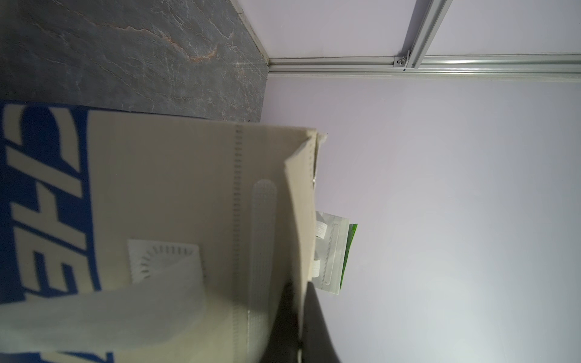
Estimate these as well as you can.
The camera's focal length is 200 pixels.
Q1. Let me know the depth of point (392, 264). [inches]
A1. approximately 21.1 in

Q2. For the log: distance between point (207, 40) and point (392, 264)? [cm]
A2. approximately 62.5 cm

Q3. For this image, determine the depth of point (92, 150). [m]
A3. approximately 0.087 m

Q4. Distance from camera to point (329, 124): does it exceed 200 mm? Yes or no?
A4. yes

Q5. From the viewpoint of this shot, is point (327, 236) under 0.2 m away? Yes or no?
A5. no

